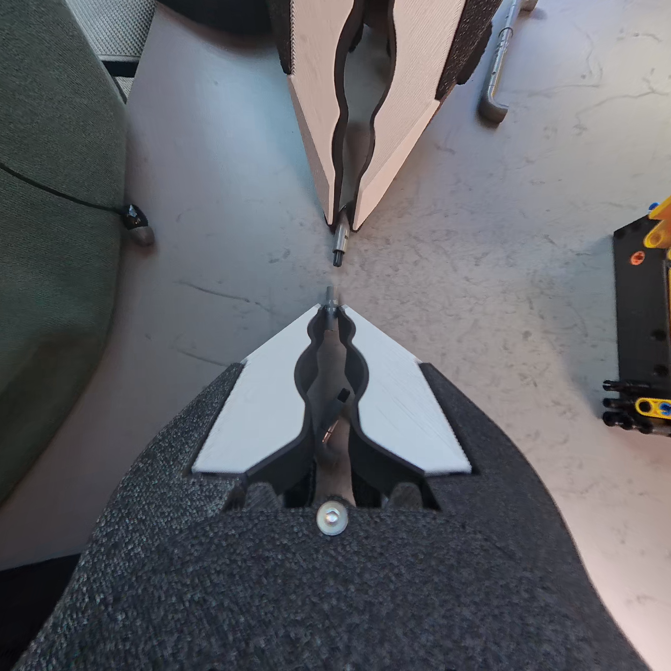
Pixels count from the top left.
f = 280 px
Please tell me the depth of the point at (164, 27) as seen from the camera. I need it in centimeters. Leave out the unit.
18.3
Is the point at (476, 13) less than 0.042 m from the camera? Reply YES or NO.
NO
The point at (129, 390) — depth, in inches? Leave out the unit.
6.0
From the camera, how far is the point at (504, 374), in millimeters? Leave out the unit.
148
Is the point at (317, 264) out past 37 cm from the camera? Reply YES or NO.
NO
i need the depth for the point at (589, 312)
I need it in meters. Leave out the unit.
0.151
